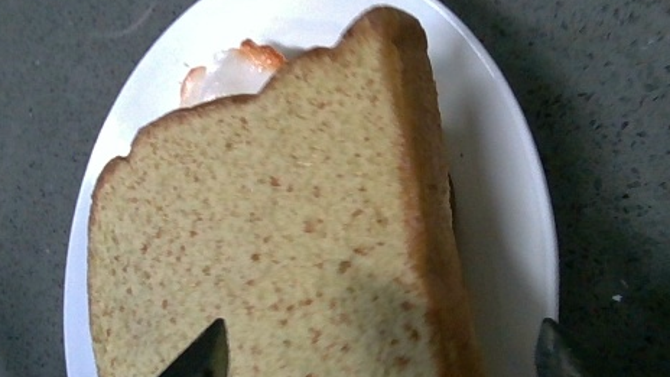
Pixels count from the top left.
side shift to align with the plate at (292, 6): Left: 1.9 centimetres.
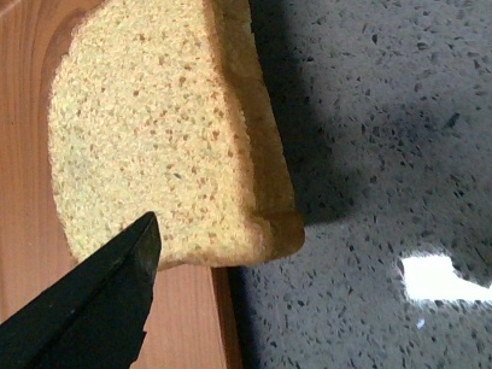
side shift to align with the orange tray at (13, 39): Left: 19.1 centimetres.
